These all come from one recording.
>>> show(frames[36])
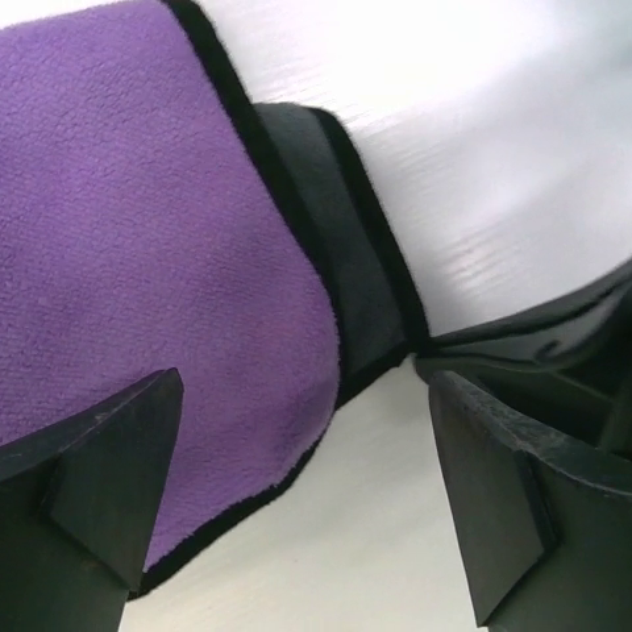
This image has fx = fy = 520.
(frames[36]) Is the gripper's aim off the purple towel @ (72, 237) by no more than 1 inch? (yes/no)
No

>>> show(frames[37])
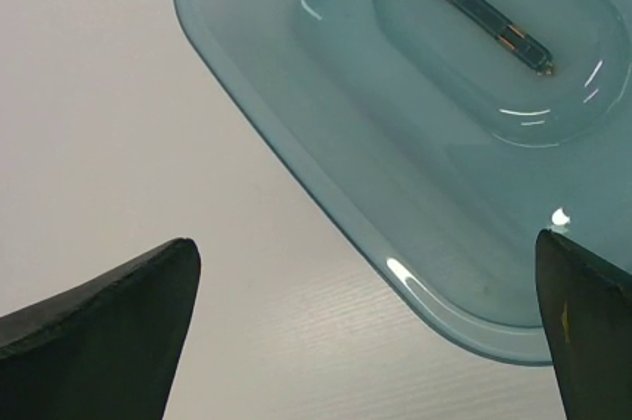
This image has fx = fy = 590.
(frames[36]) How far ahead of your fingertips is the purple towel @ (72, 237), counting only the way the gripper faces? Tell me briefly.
Roughly 1.1 inches.

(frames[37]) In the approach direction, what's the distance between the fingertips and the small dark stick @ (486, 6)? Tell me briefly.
8.8 inches in the pointing direction.

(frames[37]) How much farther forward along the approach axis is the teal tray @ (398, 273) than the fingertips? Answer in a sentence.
The teal tray @ (398, 273) is 2.4 inches ahead.

